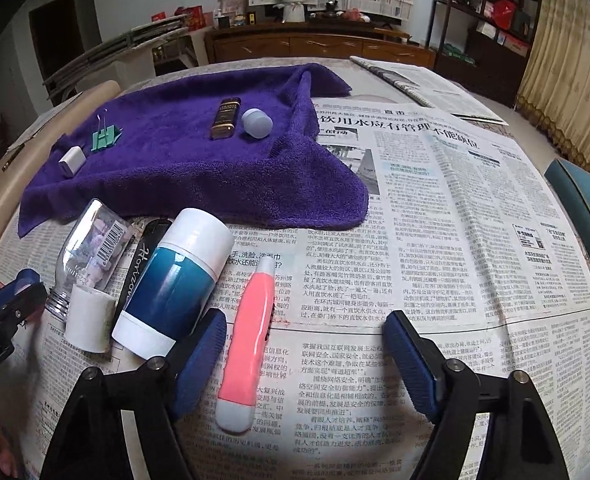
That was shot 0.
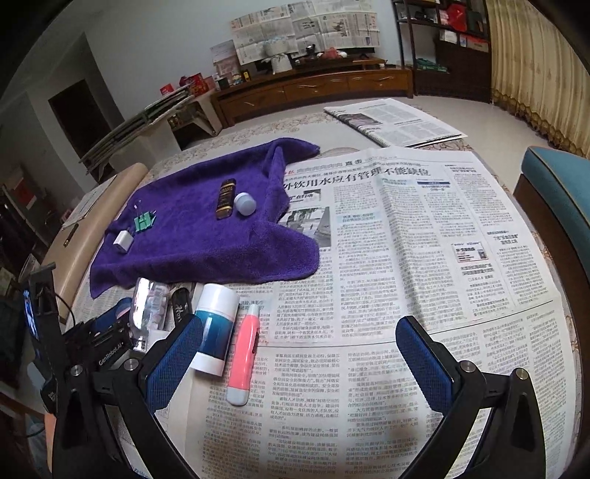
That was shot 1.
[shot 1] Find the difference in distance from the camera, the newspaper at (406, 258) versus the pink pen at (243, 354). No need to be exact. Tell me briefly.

I'd say 26 millimeters.

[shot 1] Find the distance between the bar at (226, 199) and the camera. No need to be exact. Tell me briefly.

Looks like 292 millimeters.

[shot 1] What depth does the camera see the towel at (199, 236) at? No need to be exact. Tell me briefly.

Approximately 275 millimeters.

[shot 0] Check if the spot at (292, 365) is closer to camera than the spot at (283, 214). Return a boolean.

true

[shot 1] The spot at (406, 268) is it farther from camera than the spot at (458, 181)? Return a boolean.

false

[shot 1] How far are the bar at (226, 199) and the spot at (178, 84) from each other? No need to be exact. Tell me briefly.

approx 2591 millimeters

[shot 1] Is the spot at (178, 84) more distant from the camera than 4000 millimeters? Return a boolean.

false

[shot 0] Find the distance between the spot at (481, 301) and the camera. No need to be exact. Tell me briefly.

It's 118 millimeters away.

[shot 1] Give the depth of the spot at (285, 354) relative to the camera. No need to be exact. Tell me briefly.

Somewhere near 168 millimeters.

